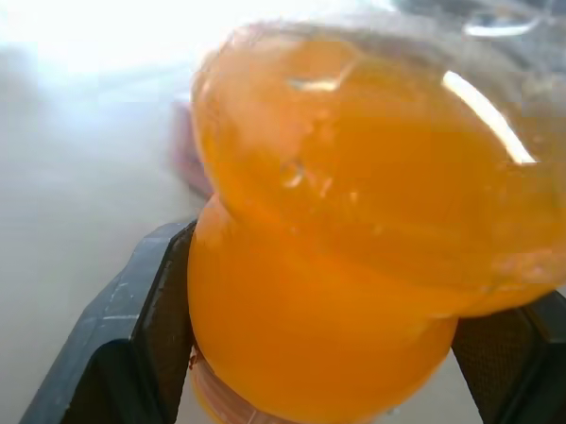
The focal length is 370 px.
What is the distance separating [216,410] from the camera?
0.085 meters

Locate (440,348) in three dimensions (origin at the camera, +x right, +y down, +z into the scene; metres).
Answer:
(0.031, 0.027, 0.073)

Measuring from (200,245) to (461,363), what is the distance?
6.0cm

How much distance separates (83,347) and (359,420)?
50mm

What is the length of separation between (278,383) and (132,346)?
2.6 cm

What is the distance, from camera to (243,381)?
0.067 meters

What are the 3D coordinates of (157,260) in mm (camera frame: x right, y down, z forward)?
(-23, 9, 67)

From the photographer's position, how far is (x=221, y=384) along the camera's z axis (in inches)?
3.00

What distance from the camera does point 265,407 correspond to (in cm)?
6.7

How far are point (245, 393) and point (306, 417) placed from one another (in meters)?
0.012

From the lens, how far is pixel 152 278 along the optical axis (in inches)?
2.49

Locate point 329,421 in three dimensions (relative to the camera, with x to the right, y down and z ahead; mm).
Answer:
(8, 38, 67)

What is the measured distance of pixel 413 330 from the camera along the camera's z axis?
66 mm

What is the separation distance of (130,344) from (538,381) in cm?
6.7

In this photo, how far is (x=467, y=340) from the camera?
0.075 metres

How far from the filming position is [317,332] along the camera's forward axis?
0.205ft

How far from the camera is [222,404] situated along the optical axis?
0.267 ft
